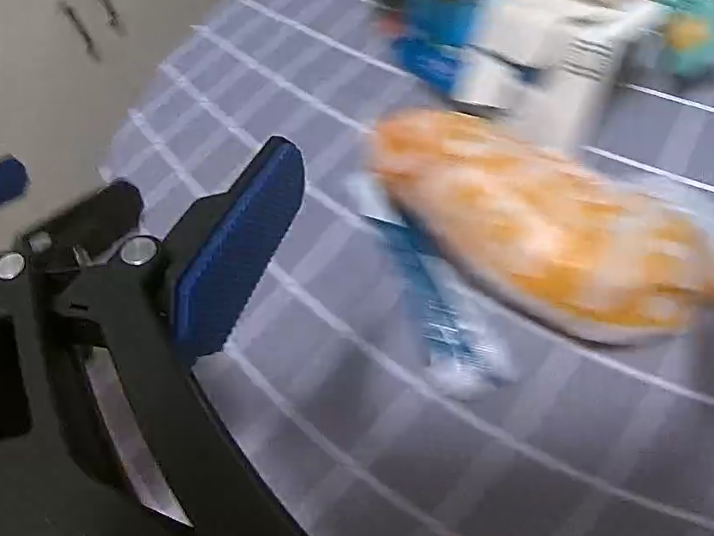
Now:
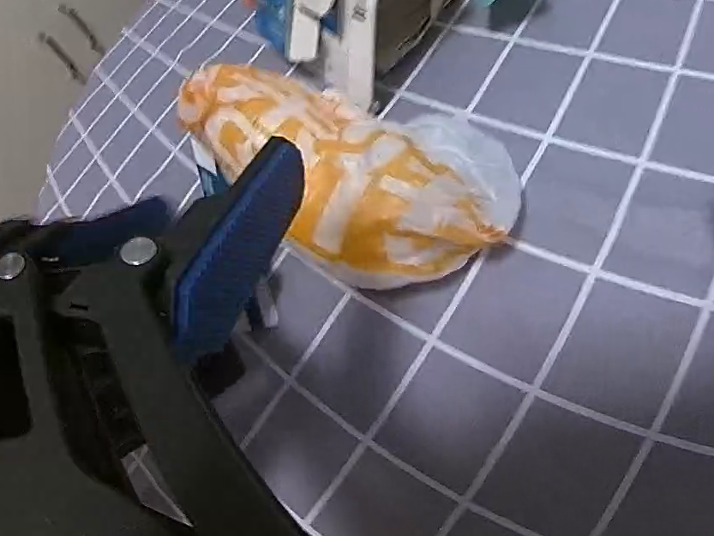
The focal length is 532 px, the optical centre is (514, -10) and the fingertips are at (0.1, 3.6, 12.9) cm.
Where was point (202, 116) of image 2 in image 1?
[418, 166]
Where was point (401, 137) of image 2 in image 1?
[653, 200]
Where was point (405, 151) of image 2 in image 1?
[665, 214]
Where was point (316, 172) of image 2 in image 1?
[579, 232]
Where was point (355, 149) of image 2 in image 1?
[621, 213]
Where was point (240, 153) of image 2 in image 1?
[479, 209]
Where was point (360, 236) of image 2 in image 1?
[632, 296]
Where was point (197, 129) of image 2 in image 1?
[402, 180]
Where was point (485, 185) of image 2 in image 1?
out of view
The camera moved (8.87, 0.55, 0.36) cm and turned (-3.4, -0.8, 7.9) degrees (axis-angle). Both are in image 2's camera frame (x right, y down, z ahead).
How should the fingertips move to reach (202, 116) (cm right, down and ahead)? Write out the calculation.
In image 1: (418, 166)
Lens distortion: too large to triangulate
Depth ~ 15.7 cm
Right of the camera ~ -10.8 cm
Down from the camera ~ 4.3 cm
From the fingertips = (right, down, depth) - fingertips = (-10.8, 4.3, 15.7) - (0.1, 3.6, 12.9) = (-10.9, 0.7, 2.8) cm
Between the fingers? no
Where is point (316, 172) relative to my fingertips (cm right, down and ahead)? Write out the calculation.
In image 1: (579, 232)
Lens distortion: too large to triangulate
Depth ~ 14.2 cm
Right of the camera ~ -5.8 cm
Down from the camera ~ 5.3 cm
From the fingertips = (right, down, depth) - fingertips = (-5.8, 5.3, 14.2) - (0.1, 3.6, 12.9) = (-5.9, 1.7, 1.3) cm
Between the fingers? no
